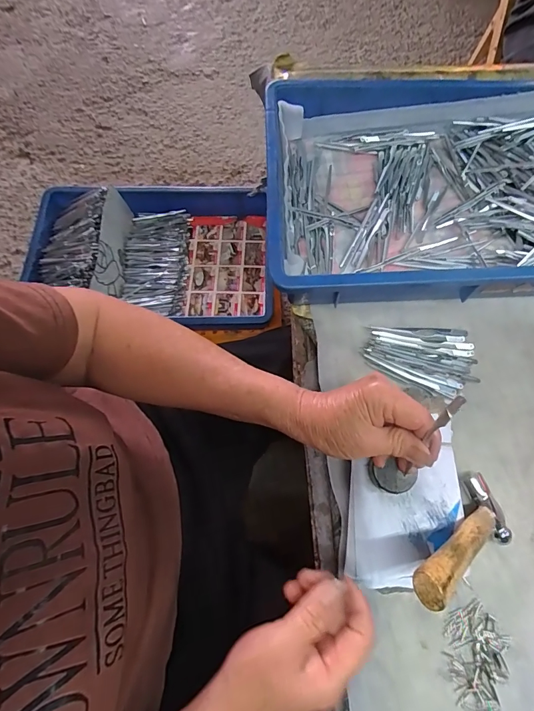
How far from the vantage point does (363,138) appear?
480 mm

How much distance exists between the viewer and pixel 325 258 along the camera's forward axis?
17.44 inches

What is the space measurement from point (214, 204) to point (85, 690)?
698mm

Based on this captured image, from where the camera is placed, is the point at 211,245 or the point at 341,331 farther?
the point at 211,245

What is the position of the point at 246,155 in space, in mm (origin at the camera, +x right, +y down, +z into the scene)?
(-51, -612, 1134)

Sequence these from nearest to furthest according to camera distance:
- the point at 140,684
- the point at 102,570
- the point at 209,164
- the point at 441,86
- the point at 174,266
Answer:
the point at 102,570 < the point at 140,684 < the point at 441,86 < the point at 174,266 < the point at 209,164

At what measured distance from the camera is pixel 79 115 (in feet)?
3.809

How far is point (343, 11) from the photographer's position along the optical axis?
1257mm

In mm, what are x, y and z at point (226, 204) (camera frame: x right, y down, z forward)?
(-73, -300, 746)

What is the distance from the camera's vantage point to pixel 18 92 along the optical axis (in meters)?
1.151

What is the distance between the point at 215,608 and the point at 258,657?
0.171m

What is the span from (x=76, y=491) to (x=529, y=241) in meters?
0.498

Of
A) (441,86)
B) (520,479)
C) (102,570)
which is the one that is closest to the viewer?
(102,570)

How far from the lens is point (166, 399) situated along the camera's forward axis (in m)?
0.325

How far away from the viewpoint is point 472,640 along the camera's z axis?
32.9 cm

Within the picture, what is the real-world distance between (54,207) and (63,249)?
123 mm

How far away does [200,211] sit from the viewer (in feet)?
2.509

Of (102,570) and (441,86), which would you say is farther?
(441,86)

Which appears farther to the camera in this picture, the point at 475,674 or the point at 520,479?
the point at 520,479

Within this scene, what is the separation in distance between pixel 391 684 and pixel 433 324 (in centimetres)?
32.7

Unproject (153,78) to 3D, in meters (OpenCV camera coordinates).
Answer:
(-0.346, -0.881, 1.207)

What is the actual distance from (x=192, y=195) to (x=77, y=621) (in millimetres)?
663

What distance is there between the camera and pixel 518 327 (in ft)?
1.318
